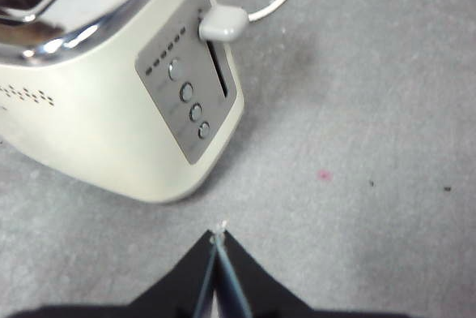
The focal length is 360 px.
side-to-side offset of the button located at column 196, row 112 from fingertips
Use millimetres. I'd say 20 mm left.
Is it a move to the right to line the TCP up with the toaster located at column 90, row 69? No
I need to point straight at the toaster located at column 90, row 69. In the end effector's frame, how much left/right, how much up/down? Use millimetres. It's 71 mm left and 50 mm up.
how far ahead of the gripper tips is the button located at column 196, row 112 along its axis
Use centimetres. Looks like 15 cm.
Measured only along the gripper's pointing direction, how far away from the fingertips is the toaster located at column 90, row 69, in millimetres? Looks like 87 mm.
